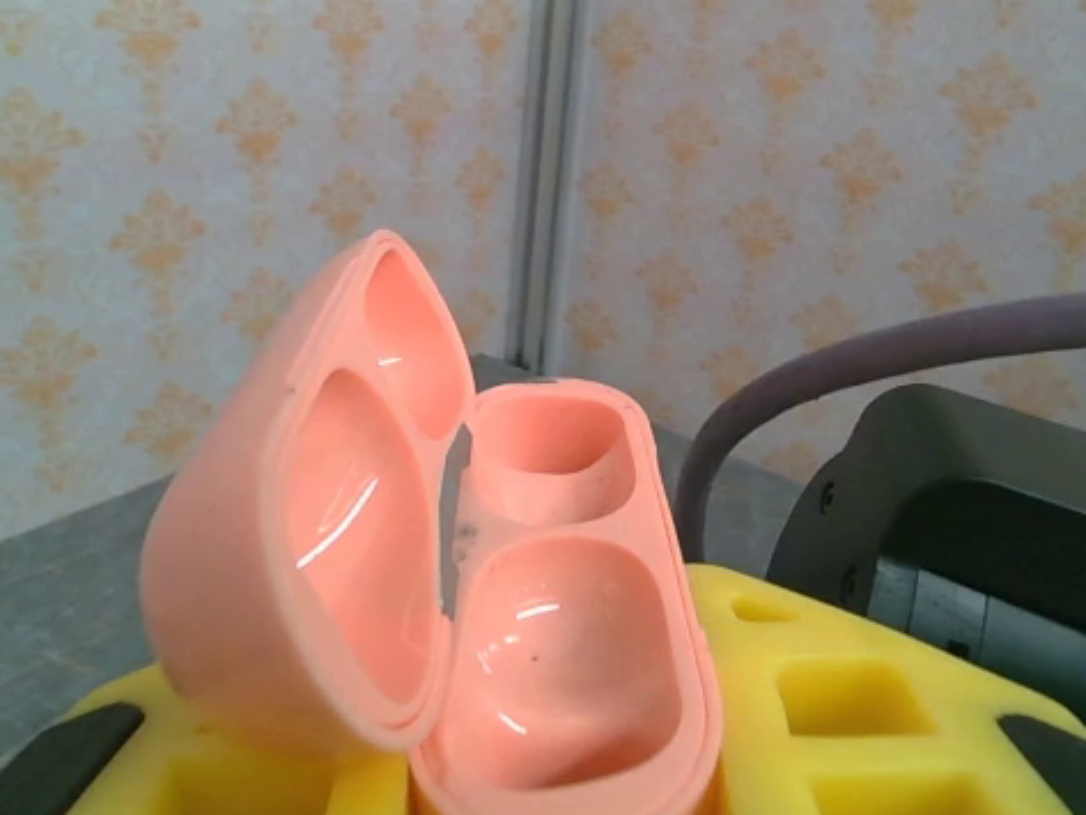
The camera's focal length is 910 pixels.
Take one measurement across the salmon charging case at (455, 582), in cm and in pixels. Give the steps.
Actual span: about 4.0 cm
Endpoints: (215, 420), (716, 759)
Span in the image = sqrt((716 - 215)^2 + (759 - 420)^2) = 605 px
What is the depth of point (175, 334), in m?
0.561
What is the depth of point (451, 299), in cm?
76.6
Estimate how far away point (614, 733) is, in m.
0.064
